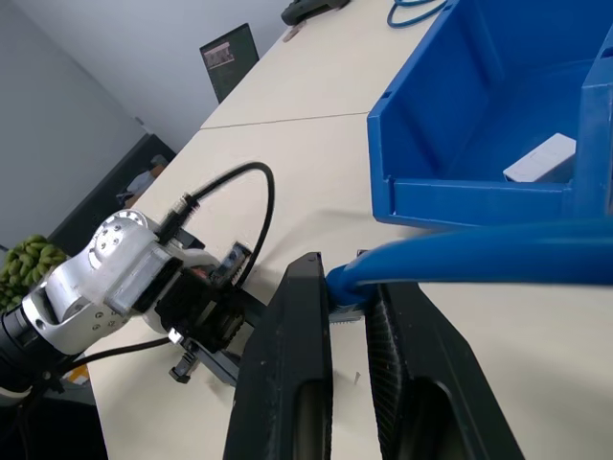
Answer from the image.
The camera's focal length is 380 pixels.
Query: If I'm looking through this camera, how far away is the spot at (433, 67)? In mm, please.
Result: 245
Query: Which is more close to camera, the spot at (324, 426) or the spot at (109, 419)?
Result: spot at (324, 426)
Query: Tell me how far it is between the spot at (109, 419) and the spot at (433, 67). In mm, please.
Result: 387
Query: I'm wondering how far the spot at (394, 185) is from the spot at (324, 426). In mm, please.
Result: 176
